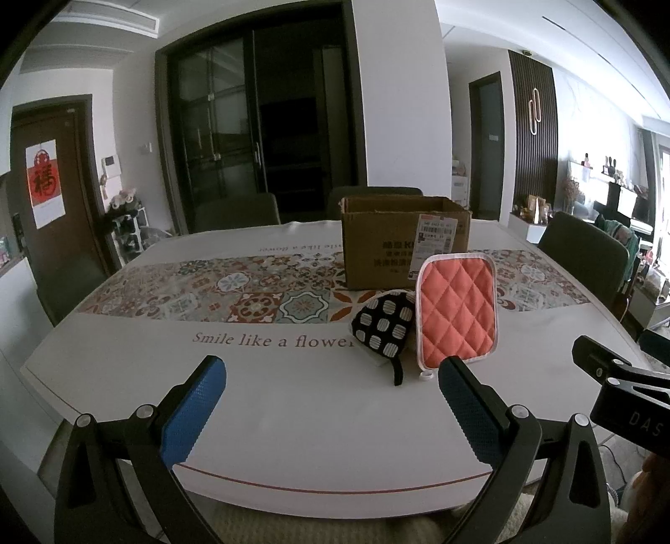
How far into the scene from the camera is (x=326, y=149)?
65.46 inches

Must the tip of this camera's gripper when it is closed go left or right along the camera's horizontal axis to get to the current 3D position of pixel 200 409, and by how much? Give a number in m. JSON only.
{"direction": "left", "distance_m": 0.049}

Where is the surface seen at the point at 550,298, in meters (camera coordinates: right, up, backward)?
(0.466, -0.029, -0.403)

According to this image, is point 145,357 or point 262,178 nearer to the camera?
point 145,357

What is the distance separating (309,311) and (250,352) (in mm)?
130

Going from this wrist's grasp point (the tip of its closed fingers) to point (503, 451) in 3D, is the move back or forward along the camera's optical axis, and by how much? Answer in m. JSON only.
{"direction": "back", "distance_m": 0.078}

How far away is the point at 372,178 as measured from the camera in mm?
1589

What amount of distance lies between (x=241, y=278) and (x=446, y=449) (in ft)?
1.724

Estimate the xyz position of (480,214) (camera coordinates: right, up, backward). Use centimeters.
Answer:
(219.2, 104.8, -325.7)

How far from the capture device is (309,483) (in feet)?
0.641

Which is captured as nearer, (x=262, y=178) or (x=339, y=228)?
(x=339, y=228)

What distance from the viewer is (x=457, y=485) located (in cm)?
17.1

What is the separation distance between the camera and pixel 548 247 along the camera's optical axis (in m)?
0.608

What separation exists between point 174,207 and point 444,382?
2234mm

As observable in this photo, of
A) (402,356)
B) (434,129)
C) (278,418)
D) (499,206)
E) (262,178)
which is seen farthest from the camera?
(499,206)

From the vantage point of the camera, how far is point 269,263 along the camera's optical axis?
2.082 feet

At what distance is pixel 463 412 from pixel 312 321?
353mm

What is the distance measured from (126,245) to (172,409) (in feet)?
7.878

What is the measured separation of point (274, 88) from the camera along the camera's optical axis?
4.639 ft

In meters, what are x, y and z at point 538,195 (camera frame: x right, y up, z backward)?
(2.377, 1.033, -2.121)

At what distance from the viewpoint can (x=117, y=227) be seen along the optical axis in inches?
63.15

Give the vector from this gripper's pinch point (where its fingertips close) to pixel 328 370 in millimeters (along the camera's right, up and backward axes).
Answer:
(-5, -78, -197)

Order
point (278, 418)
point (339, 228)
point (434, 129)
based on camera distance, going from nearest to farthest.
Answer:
1. point (278, 418)
2. point (339, 228)
3. point (434, 129)

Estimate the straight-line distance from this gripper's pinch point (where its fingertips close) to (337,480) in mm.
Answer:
168

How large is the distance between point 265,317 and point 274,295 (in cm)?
7.3

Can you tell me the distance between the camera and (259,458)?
219 millimetres

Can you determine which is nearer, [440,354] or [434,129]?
[440,354]
